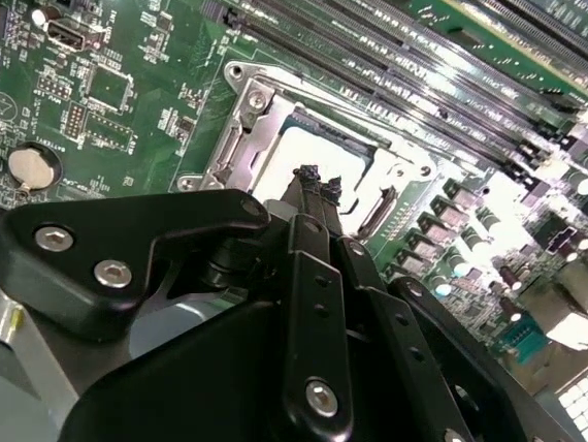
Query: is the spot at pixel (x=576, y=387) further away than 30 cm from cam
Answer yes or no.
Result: no
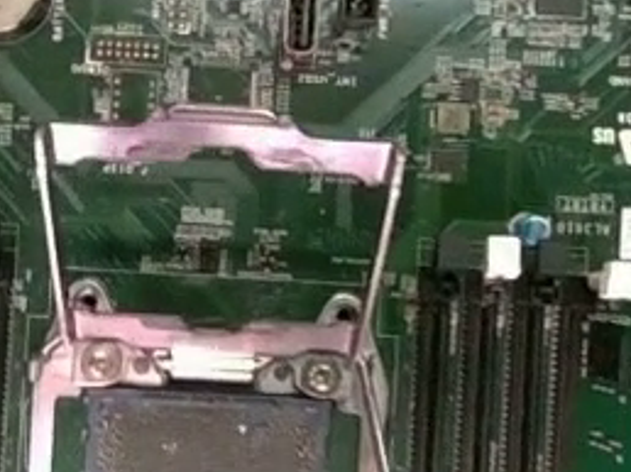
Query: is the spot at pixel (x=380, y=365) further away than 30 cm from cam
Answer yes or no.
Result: no
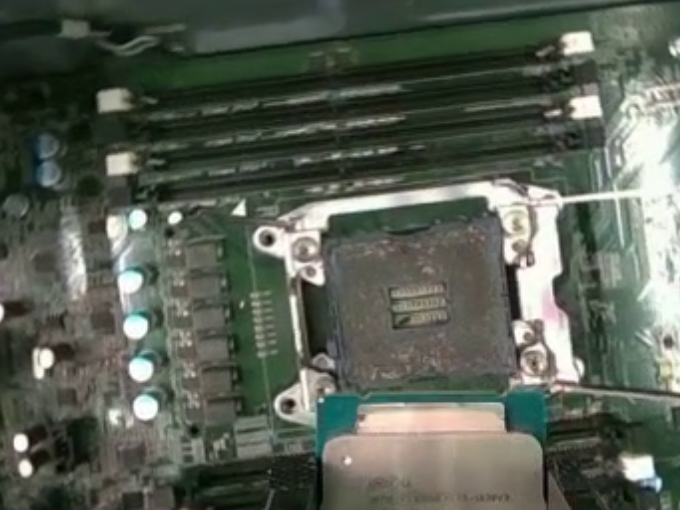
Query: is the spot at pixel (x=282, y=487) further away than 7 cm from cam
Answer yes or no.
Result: yes
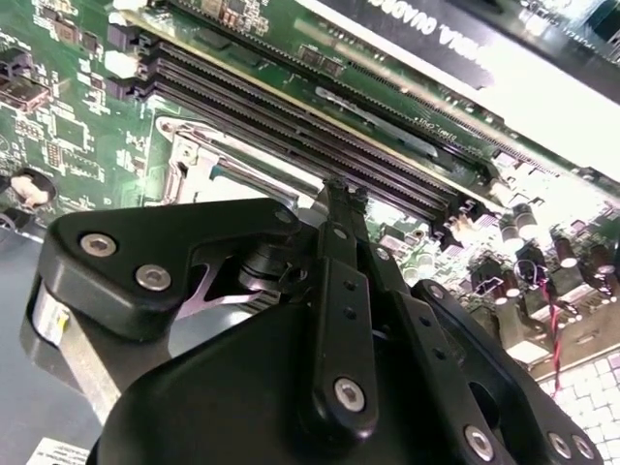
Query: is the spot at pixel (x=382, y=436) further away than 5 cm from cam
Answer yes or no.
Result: yes
